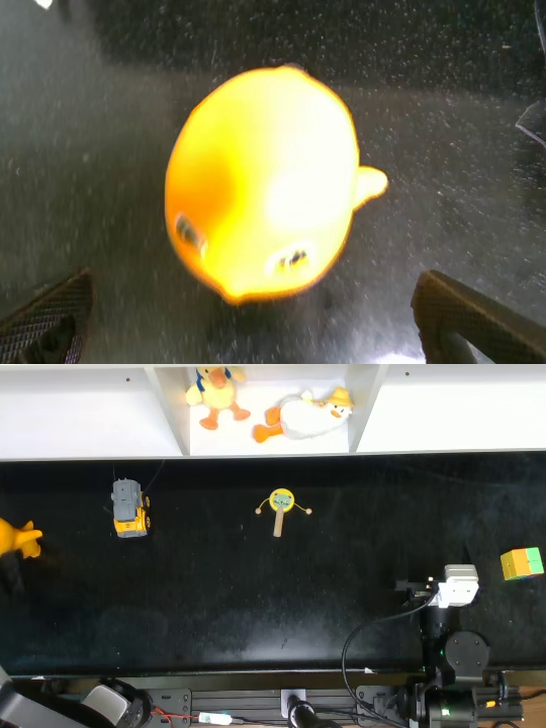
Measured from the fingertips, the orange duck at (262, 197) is 4cm away.
